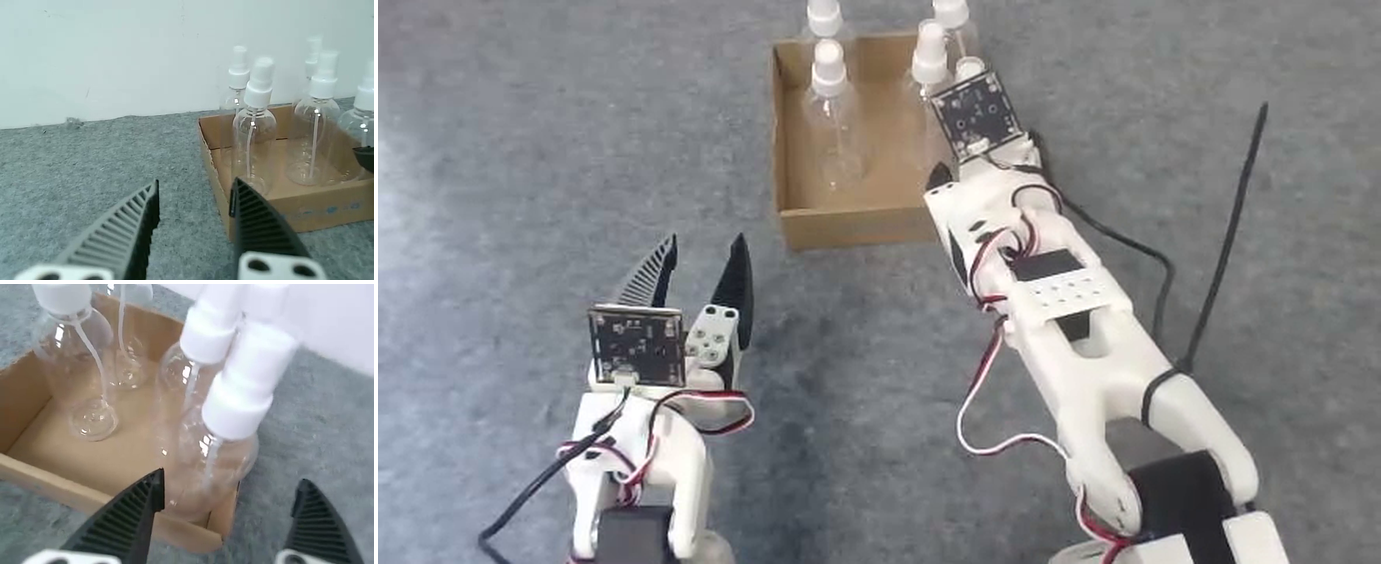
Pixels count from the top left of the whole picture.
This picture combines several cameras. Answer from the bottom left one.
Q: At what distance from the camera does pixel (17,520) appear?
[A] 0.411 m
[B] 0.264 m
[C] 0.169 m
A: [C] 0.169 m
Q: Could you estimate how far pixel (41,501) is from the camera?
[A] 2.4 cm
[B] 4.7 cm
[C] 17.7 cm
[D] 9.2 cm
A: [C] 17.7 cm
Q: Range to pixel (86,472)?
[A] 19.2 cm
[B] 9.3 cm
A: [A] 19.2 cm
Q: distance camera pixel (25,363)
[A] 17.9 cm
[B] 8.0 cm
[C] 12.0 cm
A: [A] 17.9 cm
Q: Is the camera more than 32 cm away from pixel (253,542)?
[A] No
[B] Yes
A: [A] No
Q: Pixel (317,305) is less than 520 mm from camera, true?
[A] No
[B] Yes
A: [B] Yes
